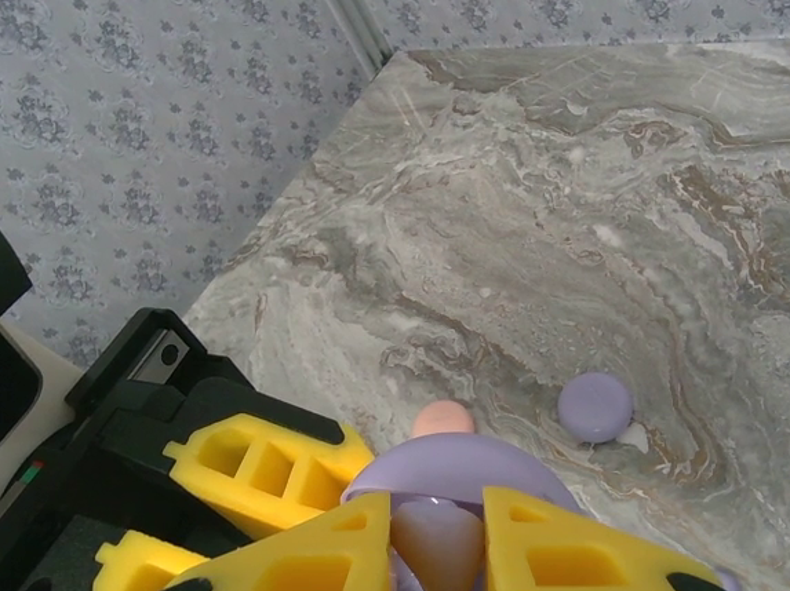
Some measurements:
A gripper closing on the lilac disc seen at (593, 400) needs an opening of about 1.9 inches.
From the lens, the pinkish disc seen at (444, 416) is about 16.0 inches away.
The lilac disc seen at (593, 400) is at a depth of 14.4 inches.
